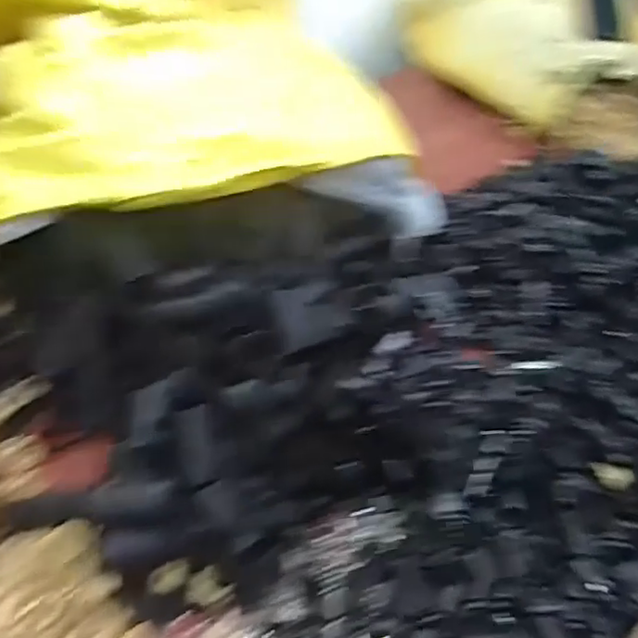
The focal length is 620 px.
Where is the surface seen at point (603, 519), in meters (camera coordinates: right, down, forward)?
(0.222, 0.156, 0.453)

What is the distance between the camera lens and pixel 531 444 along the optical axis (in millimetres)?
481

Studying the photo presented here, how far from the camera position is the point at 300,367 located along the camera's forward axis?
512 millimetres

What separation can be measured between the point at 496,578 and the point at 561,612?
50 mm

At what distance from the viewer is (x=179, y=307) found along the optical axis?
1.791ft

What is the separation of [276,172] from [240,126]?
0.16 meters

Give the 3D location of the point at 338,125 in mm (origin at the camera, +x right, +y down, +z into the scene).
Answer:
(32, -248, 811)

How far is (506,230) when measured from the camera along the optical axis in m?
0.68

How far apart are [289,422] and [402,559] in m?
0.14

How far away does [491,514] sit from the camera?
46.7cm

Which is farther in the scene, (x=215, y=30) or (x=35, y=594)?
(x=215, y=30)

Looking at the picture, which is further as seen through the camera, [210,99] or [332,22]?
[332,22]

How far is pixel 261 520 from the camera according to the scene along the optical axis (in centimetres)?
48.6

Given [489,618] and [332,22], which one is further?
[332,22]

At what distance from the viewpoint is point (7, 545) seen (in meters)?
0.52

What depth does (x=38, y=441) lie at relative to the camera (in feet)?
2.00

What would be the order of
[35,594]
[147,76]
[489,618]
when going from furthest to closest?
[147,76], [35,594], [489,618]

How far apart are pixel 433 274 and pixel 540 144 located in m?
0.38

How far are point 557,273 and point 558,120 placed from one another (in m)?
0.37

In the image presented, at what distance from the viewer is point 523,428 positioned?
49.0 cm

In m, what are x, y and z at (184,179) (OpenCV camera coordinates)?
(-0.125, -0.135, 0.632)

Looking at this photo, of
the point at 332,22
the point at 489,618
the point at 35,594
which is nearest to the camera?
the point at 489,618

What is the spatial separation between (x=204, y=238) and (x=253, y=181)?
0.254ft
